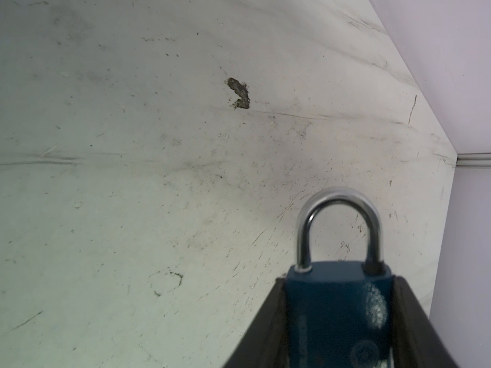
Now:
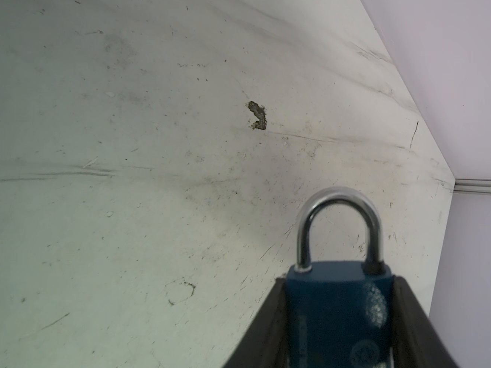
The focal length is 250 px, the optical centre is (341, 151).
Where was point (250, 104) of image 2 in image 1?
[229, 81]
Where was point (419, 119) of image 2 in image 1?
[417, 93]
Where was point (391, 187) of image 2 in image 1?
[390, 164]
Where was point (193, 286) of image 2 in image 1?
[180, 276]
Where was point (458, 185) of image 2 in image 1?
[460, 160]
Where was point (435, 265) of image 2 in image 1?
[438, 241]
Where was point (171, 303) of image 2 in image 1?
[157, 294]
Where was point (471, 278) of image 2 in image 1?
[476, 252]
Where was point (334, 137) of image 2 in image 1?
[326, 114]
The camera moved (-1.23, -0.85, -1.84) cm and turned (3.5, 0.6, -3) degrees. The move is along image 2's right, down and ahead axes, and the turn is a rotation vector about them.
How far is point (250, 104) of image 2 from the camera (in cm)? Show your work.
Match in image 1: (229, 81)
Lens distortion: small
With the camera's turn undone = (229, 81) rotated by (-3.5, -0.6, 3) degrees = (231, 91)
Disparity in x = 231 - 250 = -19 px
Pixels from centre = 231 - 341 = -110 px
Depth = (focal length * move right - pixels from centre * move ahead) / disparity = (250 * (-1.23) - (-110) * (-1.84)) / (-19) = (-307.5 - 202.4) / (-19) = -509.9 / (-19) = 26.8 cm
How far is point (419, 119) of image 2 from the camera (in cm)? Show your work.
Match in image 1: (417, 93)
Lens distortion: small
With the camera's turn undone = (417, 93) rotated by (-3.5, -0.6, 3) degrees = (416, 113)
Disparity in y = 113 - 119 = -6 px, too small to triangulate
Depth ≈ 57.4 cm
